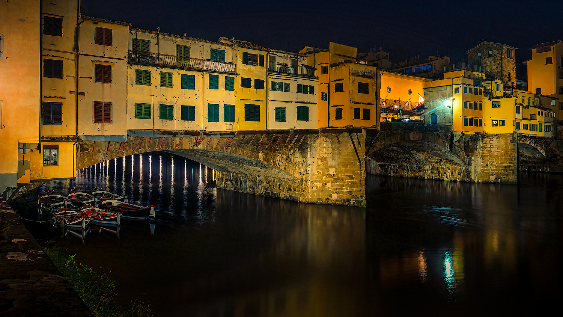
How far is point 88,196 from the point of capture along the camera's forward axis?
3275 centimetres

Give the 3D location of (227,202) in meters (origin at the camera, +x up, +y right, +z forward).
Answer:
(-4.45, -5.48, 36.88)

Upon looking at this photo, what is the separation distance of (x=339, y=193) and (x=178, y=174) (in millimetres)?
40953

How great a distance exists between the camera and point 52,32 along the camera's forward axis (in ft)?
68.1

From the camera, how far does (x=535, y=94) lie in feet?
202

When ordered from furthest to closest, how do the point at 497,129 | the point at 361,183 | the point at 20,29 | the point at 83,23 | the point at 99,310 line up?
1. the point at 497,129
2. the point at 361,183
3. the point at 83,23
4. the point at 20,29
5. the point at 99,310

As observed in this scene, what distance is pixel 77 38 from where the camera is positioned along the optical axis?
70.6 ft

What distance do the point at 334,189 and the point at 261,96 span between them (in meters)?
10.4

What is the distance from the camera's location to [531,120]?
58188 mm

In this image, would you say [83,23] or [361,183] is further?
[361,183]

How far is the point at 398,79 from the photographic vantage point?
47.4 meters

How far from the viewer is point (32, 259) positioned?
7234 millimetres

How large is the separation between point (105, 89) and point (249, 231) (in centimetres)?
1339

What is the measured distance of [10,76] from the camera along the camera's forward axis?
58.6ft

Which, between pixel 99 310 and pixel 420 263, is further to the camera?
pixel 420 263

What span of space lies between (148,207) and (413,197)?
92.8ft

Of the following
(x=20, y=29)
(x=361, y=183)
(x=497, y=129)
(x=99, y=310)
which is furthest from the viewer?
(x=497, y=129)

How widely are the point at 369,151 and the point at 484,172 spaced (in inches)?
926

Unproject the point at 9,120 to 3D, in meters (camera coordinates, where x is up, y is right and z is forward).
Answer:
(1.89, -13.35, 17.80)

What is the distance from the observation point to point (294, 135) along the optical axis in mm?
32781

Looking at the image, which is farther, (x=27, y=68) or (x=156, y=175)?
(x=156, y=175)

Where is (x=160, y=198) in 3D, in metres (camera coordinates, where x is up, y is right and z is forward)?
(-4.33, -13.19, 39.62)

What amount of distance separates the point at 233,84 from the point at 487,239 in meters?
21.4
